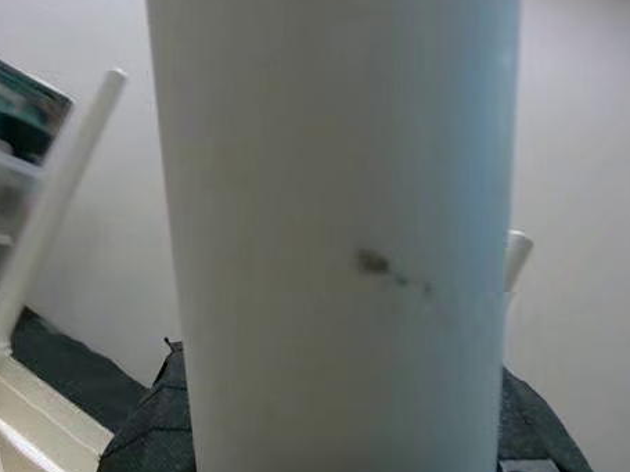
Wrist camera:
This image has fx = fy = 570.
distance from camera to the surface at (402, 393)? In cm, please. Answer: 5.7
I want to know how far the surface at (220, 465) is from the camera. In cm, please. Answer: 5.7
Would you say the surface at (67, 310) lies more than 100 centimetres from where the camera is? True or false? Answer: false
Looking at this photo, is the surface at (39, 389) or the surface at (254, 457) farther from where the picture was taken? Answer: surface at (39, 389)
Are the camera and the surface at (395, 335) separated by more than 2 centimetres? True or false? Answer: true
